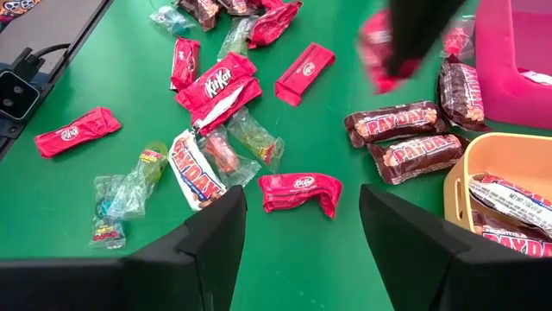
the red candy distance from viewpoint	25.5cm.
